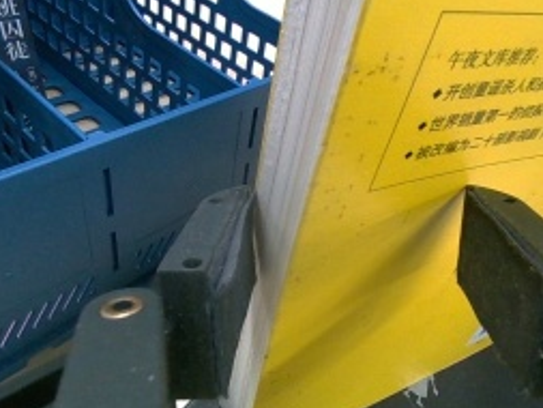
| spatial distance the surface at column 76, row 119 to the surface at column 54, row 181 | 181 mm. |
| the surface at column 389, row 127 or the surface at column 54, row 181 farther away | The surface at column 54, row 181. |
| range to the surface at column 179, row 336 | 72 mm. |
| Euclidean the surface at column 378, row 239–the surface at column 404, row 54 | 39 mm. |
| the surface at column 404, row 54 z-depth | 63 mm. |
| the surface at column 378, row 239 camera depth | 91 mm. |
